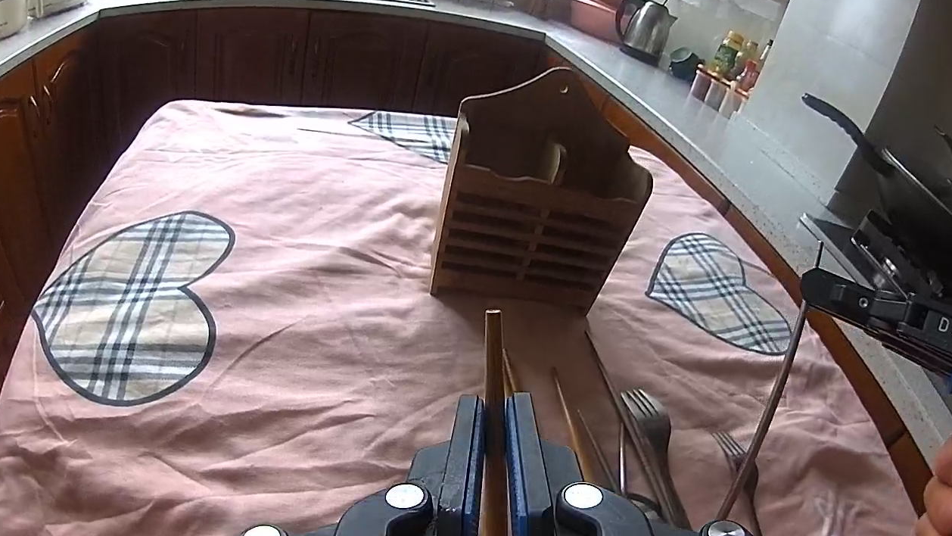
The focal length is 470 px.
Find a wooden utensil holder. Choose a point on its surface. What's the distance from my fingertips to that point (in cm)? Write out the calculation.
Where the fingertips would meet: pixel (488, 410), depth: about 13.1 cm
Wooden utensil holder: pixel (539, 216), depth: about 33.6 cm
Ahead = object depth - fingertip depth = 33.6 - 13.1 = 20.5 cm
Right of the fingertips: about 3.7 cm
Down from the fingertips: about -8.7 cm
Distance = sqrt(ahead^2 + right^2 + down^2) = sqrt(20.5^2 + 3.7^2 + (-8.7)^2) = 22.6 cm
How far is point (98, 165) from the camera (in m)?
1.112
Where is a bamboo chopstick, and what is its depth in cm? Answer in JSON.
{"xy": [493, 367], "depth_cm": 12.5}
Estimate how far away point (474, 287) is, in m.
0.378
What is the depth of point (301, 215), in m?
0.405
